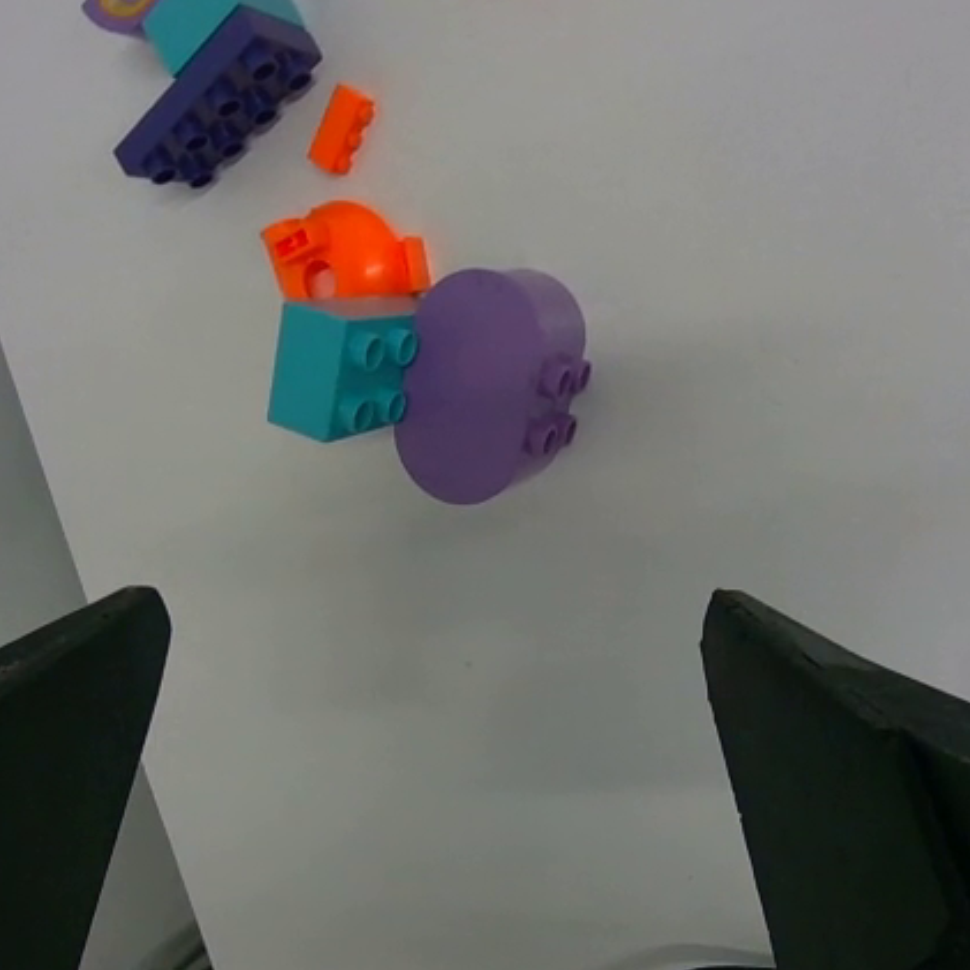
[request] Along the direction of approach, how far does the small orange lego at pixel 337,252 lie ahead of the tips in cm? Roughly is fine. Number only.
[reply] 15
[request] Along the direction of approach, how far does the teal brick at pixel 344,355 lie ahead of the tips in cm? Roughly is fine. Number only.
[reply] 8
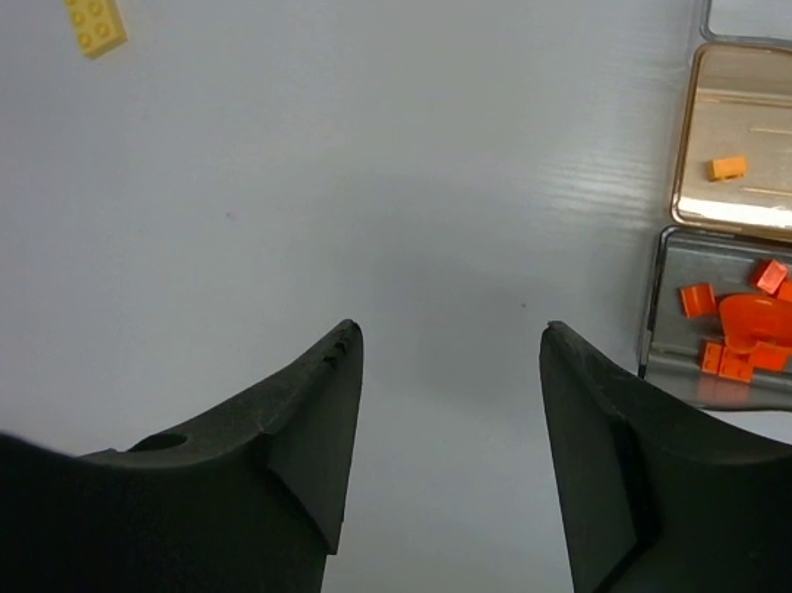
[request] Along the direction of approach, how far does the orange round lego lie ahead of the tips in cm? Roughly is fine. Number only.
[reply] 8
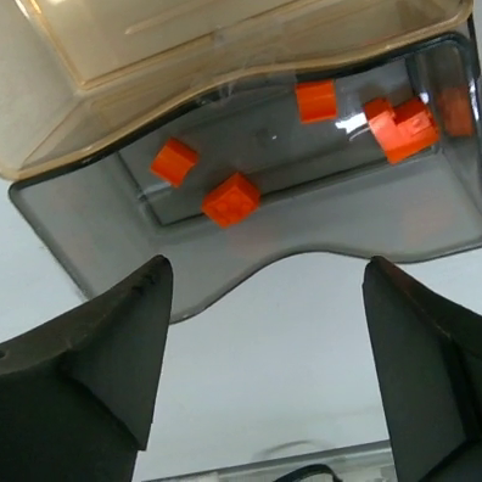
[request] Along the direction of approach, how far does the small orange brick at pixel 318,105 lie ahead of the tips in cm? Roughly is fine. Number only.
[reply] 8
